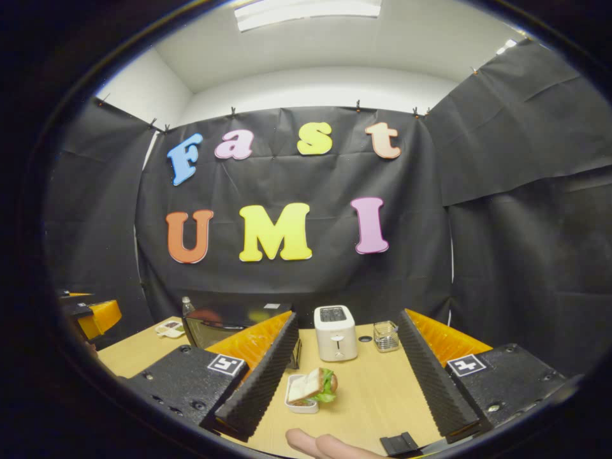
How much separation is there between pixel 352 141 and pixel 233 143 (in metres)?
0.70

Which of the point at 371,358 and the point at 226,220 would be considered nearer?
the point at 371,358

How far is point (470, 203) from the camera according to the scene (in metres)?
0.73

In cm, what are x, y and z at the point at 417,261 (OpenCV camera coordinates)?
(56.6, 18.9, 93.0)

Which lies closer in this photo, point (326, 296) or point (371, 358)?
point (371, 358)

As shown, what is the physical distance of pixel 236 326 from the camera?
500 mm

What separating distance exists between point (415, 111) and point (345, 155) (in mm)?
709

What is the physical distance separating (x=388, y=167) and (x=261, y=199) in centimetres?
70.8

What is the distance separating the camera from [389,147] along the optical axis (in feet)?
3.36

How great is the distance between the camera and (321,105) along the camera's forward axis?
111.0 cm

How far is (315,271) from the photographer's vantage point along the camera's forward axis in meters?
0.95

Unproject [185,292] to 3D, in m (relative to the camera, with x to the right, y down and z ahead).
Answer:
(-0.670, 0.371, 0.923)

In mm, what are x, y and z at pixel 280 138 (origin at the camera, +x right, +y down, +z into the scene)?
(-167, -587, 1071)

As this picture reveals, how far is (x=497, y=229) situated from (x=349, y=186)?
0.75m

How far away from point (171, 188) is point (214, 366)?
3.981 feet

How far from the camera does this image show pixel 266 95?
114.2 cm

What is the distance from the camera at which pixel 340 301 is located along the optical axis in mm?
929

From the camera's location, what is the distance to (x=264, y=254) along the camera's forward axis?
98.2 cm

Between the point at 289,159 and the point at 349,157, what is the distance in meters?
0.33

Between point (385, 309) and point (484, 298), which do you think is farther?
point (385, 309)

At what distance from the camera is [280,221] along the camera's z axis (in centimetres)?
100.4
